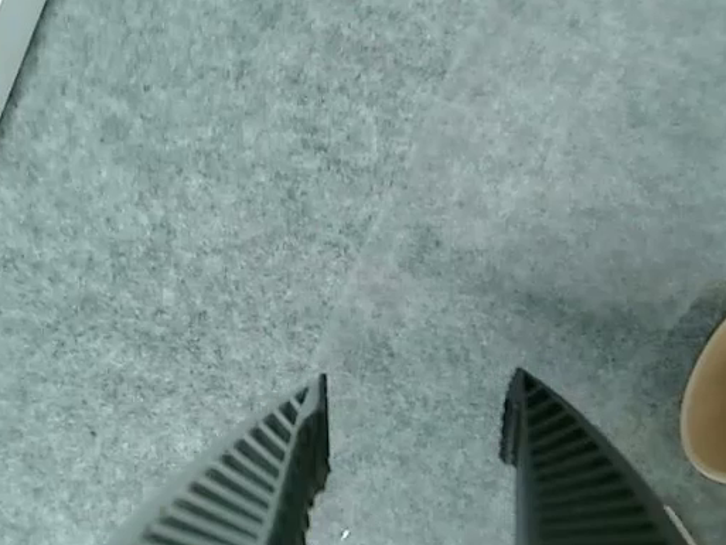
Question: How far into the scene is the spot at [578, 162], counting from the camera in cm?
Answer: Approx. 23.4 centimetres.

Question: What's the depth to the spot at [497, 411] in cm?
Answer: Approx. 22.7 centimetres.

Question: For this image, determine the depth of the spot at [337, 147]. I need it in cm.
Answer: Approx. 24.5 centimetres.

